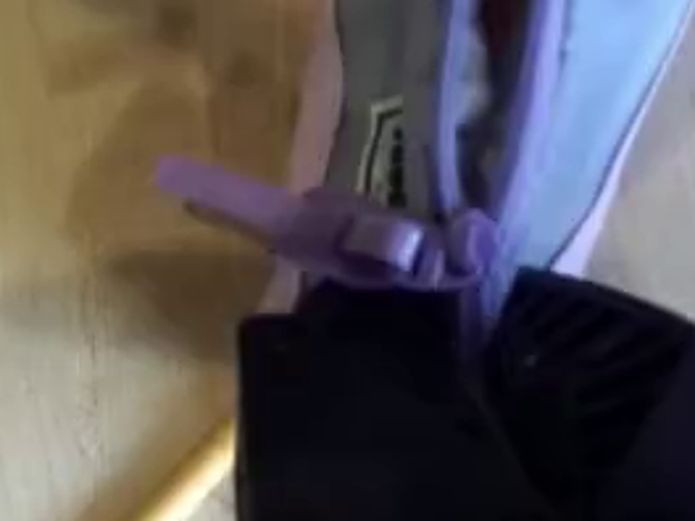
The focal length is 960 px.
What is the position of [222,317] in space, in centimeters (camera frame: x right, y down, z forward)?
(-3.5, 1.6, 26.2)

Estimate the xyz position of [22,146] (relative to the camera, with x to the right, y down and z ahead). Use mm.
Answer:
(-94, -33, 267)

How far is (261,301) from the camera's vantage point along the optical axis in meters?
0.26

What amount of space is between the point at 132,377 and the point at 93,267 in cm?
3.3

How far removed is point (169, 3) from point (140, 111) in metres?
0.03

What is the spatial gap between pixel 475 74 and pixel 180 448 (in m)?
0.13

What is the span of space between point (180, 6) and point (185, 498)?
0.453 ft

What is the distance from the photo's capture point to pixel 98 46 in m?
0.27

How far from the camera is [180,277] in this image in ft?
0.86

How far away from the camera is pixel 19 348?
26.1cm

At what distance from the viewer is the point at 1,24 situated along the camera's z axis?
27.1cm

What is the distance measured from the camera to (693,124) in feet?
0.89

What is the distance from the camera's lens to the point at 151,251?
0.26 meters

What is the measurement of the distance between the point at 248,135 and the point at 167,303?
5.3 cm

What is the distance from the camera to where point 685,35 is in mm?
273

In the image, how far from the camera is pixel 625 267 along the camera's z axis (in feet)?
0.87

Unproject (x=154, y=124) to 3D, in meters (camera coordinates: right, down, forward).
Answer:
(-0.055, -0.039, 0.268)
